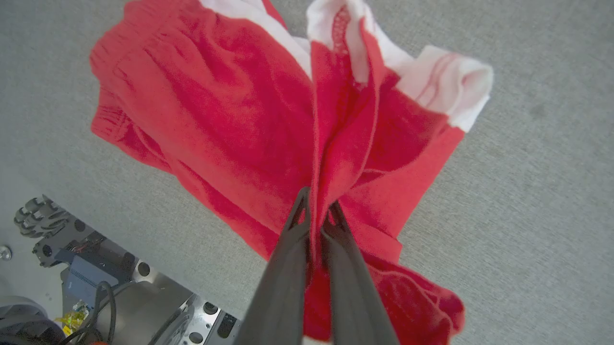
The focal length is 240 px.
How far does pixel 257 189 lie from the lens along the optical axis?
13.5cm

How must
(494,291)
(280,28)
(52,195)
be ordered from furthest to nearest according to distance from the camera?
(52,195) > (494,291) > (280,28)

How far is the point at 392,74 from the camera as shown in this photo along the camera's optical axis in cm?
13.4

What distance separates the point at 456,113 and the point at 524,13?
0.253 ft

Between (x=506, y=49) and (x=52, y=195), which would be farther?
(x=52, y=195)

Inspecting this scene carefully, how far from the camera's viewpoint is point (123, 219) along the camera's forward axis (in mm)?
189

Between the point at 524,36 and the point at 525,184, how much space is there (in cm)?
9.0

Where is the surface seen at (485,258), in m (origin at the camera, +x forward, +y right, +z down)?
(0.151, 0.115, 0.056)

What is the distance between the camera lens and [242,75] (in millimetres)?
135

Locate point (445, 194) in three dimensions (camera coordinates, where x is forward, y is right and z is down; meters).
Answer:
(0.149, 0.087, 0.015)

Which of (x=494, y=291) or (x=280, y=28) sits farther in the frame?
(x=494, y=291)

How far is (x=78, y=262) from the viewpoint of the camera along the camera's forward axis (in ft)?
1.39

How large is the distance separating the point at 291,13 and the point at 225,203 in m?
0.13

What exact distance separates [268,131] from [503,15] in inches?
6.22

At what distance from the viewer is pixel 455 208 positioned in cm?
14.9

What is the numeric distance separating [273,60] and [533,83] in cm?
15.6

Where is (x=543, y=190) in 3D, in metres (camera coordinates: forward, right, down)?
(0.144, 0.148, 0.012)

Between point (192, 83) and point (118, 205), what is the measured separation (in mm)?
126

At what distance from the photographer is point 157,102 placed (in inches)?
5.18

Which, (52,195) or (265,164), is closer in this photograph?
(265,164)

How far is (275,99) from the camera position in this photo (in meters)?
0.14

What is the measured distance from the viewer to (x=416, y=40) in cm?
14.2

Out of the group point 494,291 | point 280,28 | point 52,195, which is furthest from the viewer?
point 52,195
